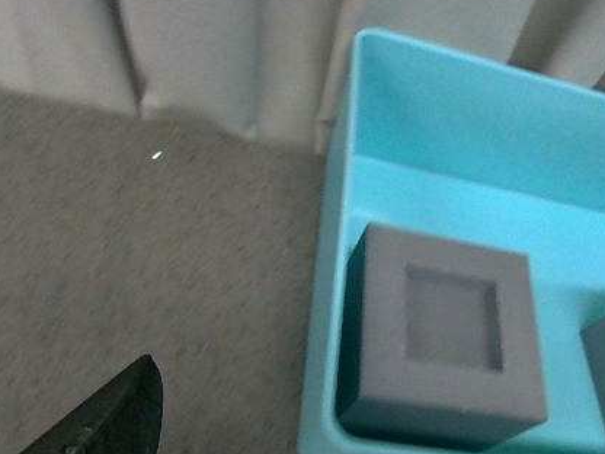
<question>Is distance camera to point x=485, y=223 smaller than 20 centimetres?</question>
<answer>No</answer>
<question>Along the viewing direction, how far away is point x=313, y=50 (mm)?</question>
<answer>371 millimetres</answer>
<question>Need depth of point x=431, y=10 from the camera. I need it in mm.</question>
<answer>328 millimetres</answer>
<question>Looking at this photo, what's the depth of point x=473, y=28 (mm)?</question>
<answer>336 millimetres</answer>
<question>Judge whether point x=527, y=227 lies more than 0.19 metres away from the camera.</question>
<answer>Yes</answer>
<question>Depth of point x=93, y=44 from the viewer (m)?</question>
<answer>0.359 metres</answer>
